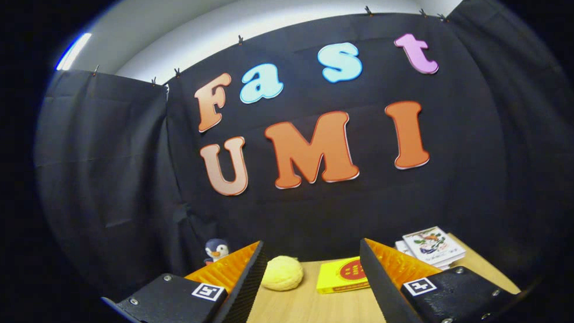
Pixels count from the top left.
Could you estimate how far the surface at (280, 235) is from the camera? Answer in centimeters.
Its depth is about 81.2 centimeters.

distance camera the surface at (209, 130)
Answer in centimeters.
It's 94.5 centimeters away.

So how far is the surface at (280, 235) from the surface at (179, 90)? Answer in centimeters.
Approximately 116.7 centimeters.

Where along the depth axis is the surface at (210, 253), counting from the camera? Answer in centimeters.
Looks like 62.6 centimeters.

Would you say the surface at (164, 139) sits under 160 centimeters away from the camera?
yes

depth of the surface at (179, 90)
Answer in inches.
Estimated at 40.7 inches.

